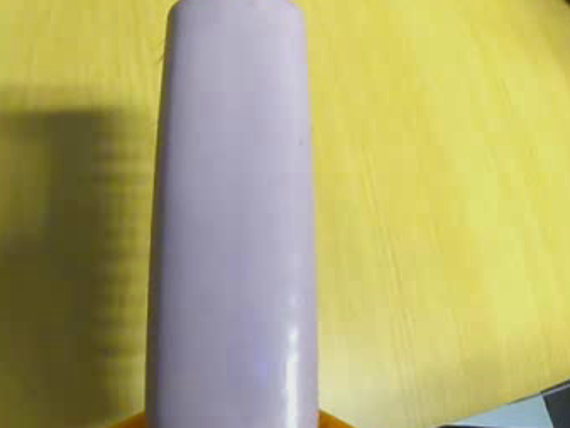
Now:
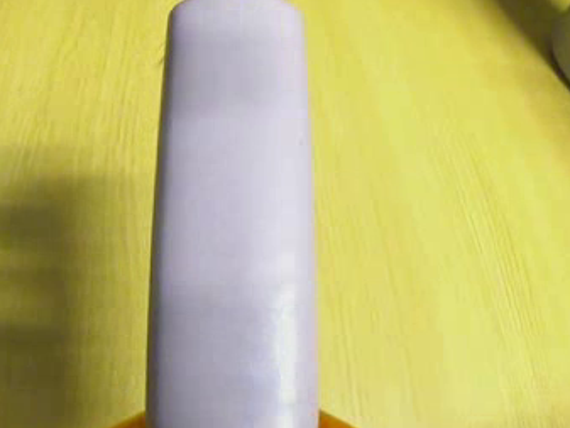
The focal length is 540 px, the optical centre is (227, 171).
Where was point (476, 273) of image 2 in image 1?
[482, 138]
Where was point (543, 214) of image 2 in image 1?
[535, 94]
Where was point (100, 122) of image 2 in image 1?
out of view
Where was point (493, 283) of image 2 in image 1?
[497, 149]
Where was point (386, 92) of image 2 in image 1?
out of view
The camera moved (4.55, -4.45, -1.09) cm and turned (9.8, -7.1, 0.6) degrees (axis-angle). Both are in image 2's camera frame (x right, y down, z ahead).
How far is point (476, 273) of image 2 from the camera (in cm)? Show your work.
Match in image 1: (482, 138)
Lens distortion: too large to triangulate
Depth by eye ≈ 30.2 cm
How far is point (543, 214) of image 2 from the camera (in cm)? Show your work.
Match in image 1: (535, 94)
Lens distortion: too large to triangulate
Depth by eye ≈ 34.5 cm
